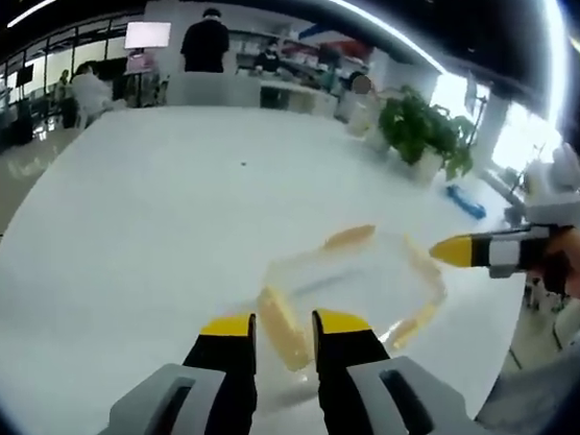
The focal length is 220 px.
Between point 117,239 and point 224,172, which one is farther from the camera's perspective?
point 224,172

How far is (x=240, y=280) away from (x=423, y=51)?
5.652 meters

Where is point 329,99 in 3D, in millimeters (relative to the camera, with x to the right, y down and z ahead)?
(569, -1667, 2796)

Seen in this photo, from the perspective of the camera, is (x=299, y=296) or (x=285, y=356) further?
(x=299, y=296)

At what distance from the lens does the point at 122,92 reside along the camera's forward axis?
2.406 metres

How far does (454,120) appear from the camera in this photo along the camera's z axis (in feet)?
1.767

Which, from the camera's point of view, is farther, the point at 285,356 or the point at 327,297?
the point at 327,297

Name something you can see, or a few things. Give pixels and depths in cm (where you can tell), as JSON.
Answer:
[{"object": "white table", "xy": [151, 218], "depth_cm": 26.5}, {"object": "clear plastic container", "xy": [355, 283]}, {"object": "potted plant", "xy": [417, 125], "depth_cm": 54.5}]

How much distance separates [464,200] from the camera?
586 mm

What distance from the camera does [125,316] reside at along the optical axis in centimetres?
15.5

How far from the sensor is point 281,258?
0.271 meters

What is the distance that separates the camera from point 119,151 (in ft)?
1.275

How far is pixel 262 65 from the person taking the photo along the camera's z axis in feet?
10.374

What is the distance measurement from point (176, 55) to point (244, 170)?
4.190 metres

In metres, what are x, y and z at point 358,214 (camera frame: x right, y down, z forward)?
(0.125, -0.005, 0.391)

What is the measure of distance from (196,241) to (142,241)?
73mm

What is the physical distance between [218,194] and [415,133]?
0.589 meters

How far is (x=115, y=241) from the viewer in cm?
21.6
